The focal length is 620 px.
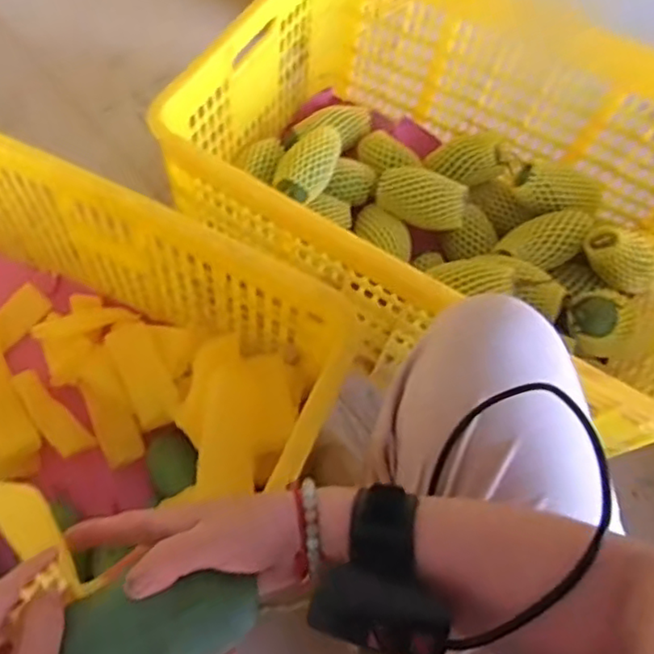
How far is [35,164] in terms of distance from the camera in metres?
0.60

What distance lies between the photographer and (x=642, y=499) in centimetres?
87.6

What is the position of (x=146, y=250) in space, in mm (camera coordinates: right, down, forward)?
(-198, -85, 647)

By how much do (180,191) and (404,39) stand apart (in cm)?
40.8

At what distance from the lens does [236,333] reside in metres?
0.72

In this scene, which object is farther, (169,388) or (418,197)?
(418,197)

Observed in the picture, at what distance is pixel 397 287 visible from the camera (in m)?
0.60

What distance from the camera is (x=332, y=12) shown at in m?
0.88

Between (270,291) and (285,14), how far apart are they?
1.345 feet

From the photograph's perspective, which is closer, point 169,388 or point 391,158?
point 169,388

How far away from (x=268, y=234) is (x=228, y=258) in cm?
11.8

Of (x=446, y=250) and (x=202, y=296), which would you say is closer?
(x=202, y=296)

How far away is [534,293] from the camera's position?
801 millimetres

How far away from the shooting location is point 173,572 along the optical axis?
1.148 ft

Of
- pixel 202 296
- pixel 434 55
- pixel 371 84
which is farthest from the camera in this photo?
pixel 371 84

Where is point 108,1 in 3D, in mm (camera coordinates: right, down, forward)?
(-436, -648, 1135)

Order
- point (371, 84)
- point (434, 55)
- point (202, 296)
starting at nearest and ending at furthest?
point (202, 296)
point (434, 55)
point (371, 84)

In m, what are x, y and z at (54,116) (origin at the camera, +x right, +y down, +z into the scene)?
(-0.477, -0.368, 1.005)

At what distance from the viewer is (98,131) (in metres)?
0.99

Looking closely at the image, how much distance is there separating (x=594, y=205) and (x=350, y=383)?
436 millimetres

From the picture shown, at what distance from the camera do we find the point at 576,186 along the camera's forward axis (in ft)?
2.95

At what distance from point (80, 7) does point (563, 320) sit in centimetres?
104.3

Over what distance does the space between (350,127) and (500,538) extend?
74.1cm
